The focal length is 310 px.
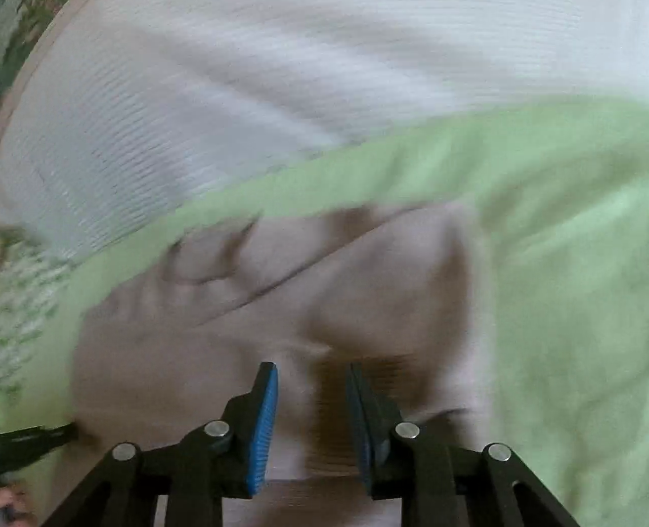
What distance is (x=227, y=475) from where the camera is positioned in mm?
61

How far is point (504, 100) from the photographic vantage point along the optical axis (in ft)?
0.724

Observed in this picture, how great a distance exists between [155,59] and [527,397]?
0.377 metres

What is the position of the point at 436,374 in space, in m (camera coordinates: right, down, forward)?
(0.057, 0.055, 0.144)

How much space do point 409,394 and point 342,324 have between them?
6.5cm

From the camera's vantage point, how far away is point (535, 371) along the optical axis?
13.7 cm

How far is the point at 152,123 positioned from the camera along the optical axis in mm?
261

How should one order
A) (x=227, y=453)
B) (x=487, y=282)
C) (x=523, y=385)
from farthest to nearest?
(x=487, y=282) > (x=523, y=385) > (x=227, y=453)

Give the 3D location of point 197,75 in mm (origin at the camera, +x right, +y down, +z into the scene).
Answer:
(-111, -172, 228)

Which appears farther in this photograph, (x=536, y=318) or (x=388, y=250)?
(x=388, y=250)

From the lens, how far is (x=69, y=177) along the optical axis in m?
0.302

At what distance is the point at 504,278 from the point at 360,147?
0.172 m

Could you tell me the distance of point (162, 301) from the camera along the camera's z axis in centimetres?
28.3

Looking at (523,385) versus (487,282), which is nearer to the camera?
(523,385)

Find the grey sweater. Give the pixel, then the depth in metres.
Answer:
(364, 281), 0.204 metres

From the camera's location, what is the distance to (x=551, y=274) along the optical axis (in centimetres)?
16.8

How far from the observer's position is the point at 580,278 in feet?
0.507

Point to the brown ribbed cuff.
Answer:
[334,421]

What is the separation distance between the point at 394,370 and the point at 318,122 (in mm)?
215
